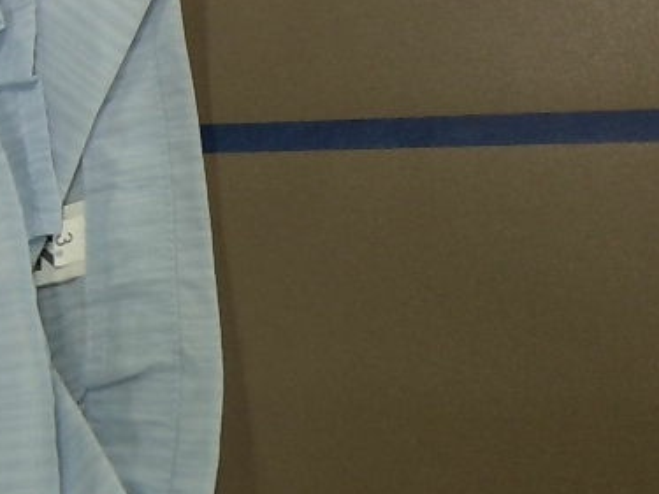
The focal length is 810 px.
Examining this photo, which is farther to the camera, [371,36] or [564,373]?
[371,36]

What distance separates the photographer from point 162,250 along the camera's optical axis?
252mm

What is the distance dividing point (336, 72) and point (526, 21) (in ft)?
0.198

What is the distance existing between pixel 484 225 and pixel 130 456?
0.124 meters

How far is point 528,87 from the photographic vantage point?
247 millimetres

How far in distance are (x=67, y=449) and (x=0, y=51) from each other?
0.459 ft

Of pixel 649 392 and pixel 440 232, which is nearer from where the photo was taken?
pixel 649 392

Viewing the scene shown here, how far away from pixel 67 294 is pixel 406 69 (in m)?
0.128

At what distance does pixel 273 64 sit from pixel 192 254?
2.66 inches

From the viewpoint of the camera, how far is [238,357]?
0.242 m

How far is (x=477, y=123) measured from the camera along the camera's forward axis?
24.7 cm

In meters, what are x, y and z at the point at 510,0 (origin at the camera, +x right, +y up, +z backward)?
(0.056, 0.077, -0.255)

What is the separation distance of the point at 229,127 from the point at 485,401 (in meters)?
0.117

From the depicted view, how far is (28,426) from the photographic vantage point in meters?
0.243

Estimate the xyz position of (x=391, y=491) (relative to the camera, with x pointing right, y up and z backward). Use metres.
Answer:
(0.017, -0.068, -0.225)

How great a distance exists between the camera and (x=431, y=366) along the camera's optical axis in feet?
0.761

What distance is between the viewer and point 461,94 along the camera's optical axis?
9.86 inches

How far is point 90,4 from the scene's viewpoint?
27.8cm

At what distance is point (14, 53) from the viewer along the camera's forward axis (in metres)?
0.280

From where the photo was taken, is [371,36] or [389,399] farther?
[371,36]

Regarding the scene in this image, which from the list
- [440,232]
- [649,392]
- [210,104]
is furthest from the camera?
[210,104]

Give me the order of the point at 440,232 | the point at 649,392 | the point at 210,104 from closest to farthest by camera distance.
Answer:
the point at 649,392 < the point at 440,232 < the point at 210,104

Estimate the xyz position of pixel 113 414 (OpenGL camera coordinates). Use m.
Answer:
(-0.065, -0.050, -0.243)
